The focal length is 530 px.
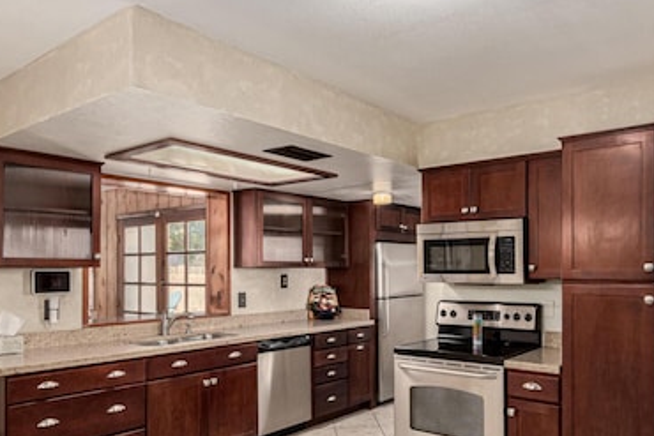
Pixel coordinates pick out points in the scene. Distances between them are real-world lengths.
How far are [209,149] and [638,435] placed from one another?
276 centimetres

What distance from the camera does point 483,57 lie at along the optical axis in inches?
103

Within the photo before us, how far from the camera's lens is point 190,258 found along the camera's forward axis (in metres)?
4.97

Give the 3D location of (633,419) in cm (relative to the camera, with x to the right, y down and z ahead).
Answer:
(149, 98, 238)

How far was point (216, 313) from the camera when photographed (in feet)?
15.5

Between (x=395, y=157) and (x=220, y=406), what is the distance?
7.08 ft

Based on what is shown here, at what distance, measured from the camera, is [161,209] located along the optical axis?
5196 mm

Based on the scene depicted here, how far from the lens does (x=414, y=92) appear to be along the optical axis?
3183mm

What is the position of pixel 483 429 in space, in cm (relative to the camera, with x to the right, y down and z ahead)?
(89, 121, 289)

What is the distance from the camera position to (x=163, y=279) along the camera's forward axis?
508 centimetres

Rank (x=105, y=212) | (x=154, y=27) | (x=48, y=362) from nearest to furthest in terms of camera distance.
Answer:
(x=154, y=27)
(x=48, y=362)
(x=105, y=212)

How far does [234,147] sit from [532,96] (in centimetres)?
181

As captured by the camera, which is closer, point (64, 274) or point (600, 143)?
point (600, 143)

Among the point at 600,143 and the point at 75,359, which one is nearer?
the point at 600,143

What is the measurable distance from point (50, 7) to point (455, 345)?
2.77 meters

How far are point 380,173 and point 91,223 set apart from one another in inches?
78.9

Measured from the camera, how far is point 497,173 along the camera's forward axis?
3301 mm

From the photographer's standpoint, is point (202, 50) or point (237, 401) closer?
point (202, 50)

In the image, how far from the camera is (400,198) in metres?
5.22

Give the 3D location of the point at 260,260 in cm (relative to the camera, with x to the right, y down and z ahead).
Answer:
(-57, 39, 477)

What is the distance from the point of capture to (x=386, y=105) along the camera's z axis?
11.3 ft

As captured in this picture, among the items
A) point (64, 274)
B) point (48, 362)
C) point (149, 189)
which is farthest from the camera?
point (149, 189)

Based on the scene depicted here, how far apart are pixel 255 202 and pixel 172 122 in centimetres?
205
